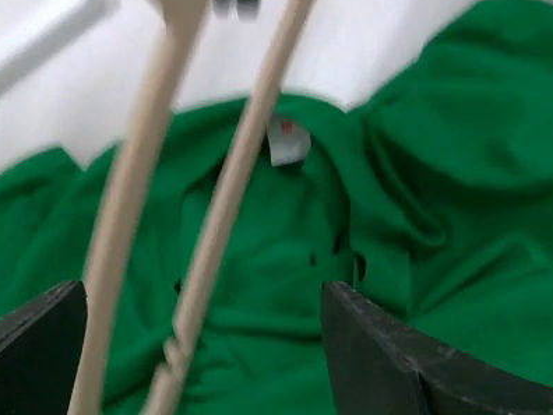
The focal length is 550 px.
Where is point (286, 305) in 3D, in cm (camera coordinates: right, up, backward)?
(0.5, -5.5, -30.5)

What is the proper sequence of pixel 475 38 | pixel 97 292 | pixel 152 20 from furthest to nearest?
pixel 152 20 → pixel 475 38 → pixel 97 292

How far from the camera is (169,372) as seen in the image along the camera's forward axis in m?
0.282

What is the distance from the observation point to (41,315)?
4.29 inches

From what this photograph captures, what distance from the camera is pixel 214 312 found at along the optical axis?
1.004 feet

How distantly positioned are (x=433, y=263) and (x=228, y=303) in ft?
0.378

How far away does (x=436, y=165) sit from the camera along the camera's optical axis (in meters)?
0.299

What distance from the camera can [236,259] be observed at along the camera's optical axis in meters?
0.316

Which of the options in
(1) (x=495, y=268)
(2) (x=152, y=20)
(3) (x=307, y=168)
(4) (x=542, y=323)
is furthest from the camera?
(2) (x=152, y=20)

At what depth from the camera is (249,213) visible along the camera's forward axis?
1.124 ft

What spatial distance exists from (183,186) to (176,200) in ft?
0.033

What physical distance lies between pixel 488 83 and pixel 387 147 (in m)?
0.066

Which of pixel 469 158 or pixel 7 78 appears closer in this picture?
pixel 469 158

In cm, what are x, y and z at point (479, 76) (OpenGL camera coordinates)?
(11.6, 7.5, -33.0)

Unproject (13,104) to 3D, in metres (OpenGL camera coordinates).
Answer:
(-0.230, 0.091, -0.459)

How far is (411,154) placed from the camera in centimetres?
30.1

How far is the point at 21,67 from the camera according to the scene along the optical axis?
46.5 cm

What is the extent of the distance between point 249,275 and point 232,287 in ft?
0.038

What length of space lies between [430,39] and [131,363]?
27.9cm

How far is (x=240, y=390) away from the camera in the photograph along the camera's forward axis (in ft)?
0.897

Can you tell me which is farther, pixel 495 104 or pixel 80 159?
pixel 80 159

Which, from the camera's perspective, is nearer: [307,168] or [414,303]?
[414,303]

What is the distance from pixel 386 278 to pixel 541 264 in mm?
74
